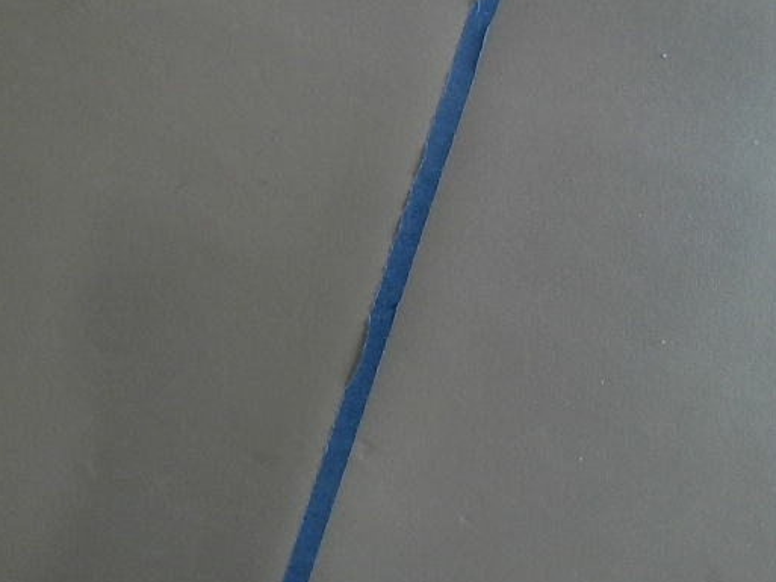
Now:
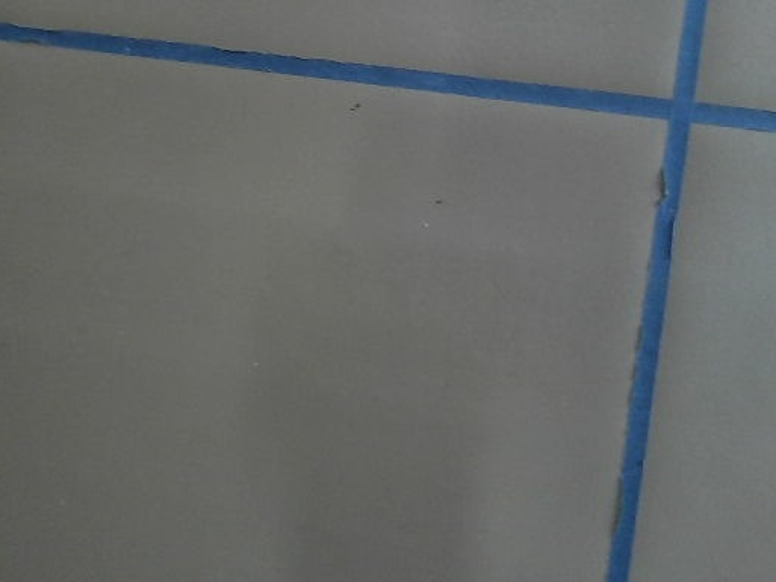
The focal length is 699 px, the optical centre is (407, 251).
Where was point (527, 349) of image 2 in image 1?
[286, 154]
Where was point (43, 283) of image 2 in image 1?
out of view
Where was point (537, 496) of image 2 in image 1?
[269, 328]
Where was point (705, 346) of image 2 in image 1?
[493, 183]
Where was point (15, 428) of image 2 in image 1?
out of view
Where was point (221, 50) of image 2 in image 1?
out of view
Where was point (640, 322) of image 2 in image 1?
[425, 143]
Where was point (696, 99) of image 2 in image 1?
out of view
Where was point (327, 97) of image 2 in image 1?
out of view
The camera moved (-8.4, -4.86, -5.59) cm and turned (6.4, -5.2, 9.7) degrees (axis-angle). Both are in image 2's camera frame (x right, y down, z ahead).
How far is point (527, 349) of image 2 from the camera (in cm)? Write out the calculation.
In image 1: (286, 154)
Lens distortion: small
Without the rotation = (286, 154) rotated by (-6.4, 5.2, -9.7) degrees = (343, 249)
Disparity in x = 343 - 527 = -184 px
Pixels from centre = 343 - 407 = -64 px
Depth = (focal length × move right - pixels from centre × move ahead) / disparity = (699 × (-8.4) - (-64) × (-5.59)) / (-184) = (-5871.6 - 357.76) / (-184) = -6229.36 / (-184) = 33.9 cm
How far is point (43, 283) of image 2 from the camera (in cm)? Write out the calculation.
In image 1: out of view, so can't triangulate
Depth by eye ≈ 37.3 cm
